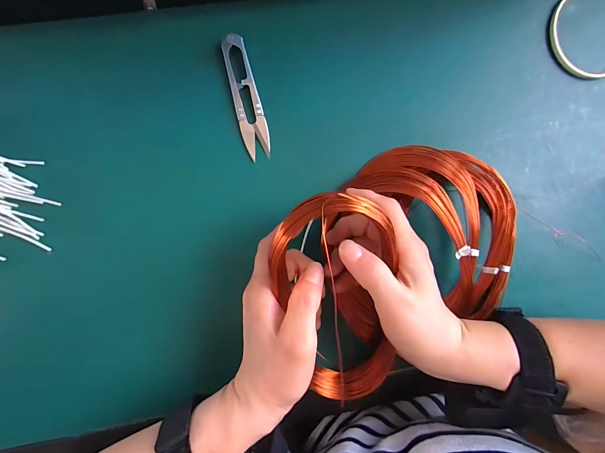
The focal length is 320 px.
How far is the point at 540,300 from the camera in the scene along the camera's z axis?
29.6 cm

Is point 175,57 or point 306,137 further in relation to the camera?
point 306,137

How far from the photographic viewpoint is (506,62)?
28.7cm

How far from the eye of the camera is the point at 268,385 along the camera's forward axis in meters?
0.203

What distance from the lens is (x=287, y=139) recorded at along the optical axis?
336 mm

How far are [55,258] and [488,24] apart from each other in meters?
0.440

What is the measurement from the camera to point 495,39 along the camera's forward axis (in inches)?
11.19

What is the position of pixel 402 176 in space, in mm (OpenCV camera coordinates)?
(87, -44, 268)

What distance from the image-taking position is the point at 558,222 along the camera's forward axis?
287 mm

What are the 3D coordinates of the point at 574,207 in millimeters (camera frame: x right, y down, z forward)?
(260, -18, 289)

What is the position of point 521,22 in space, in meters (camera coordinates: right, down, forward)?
(0.204, -0.190, 0.279)

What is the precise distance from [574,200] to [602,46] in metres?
0.147

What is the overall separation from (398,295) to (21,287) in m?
0.312

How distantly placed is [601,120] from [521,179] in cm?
9.5

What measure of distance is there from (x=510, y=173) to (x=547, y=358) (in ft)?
0.561

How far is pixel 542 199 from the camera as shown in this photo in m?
0.288

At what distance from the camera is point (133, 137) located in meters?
0.297

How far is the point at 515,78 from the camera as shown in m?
0.288

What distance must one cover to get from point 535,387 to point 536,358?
18 mm

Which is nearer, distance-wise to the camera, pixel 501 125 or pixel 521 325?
pixel 521 325

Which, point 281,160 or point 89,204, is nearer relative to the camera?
point 89,204
